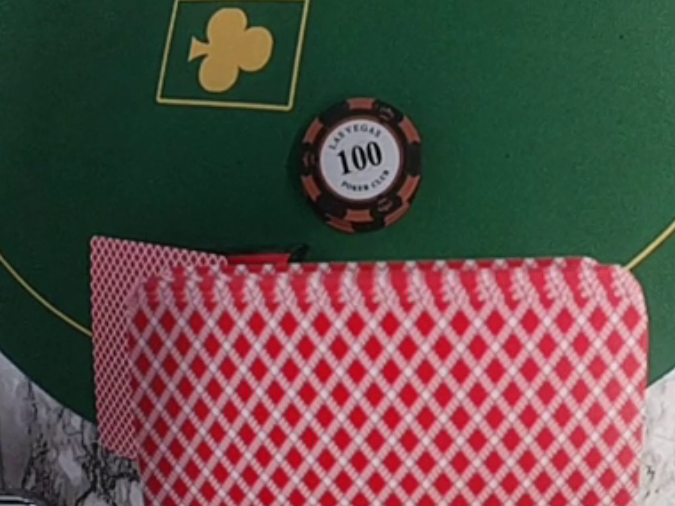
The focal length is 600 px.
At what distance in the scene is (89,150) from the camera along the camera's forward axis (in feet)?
0.741

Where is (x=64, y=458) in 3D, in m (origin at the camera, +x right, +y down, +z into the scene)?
(-0.121, 0.091, 0.237)

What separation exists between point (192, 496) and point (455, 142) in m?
0.149

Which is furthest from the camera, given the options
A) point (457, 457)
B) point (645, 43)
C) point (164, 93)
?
point (164, 93)

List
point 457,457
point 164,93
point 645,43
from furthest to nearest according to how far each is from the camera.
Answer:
point 164,93
point 645,43
point 457,457

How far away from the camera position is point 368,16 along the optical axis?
0.197 meters

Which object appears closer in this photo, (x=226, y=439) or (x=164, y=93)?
(x=226, y=439)

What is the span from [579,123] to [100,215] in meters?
0.180

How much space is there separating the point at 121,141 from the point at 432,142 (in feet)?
0.392

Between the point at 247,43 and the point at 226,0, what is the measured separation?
2.1 cm

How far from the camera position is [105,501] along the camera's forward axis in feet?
0.761

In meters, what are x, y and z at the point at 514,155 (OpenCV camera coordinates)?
(0.057, -0.032, 0.186)

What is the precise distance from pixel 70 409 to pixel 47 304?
45 mm

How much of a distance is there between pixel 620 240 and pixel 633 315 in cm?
13.0

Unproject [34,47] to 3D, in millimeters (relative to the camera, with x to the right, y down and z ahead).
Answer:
(-136, -90, 234)

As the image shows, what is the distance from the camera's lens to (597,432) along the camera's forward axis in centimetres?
6.2

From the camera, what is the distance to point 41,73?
232mm

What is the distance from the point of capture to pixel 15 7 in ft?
0.778

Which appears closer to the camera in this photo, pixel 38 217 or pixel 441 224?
pixel 441 224

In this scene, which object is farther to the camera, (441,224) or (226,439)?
(441,224)

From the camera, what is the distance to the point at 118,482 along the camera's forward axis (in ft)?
0.754

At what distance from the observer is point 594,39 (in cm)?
17.8

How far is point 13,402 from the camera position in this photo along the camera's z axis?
243mm
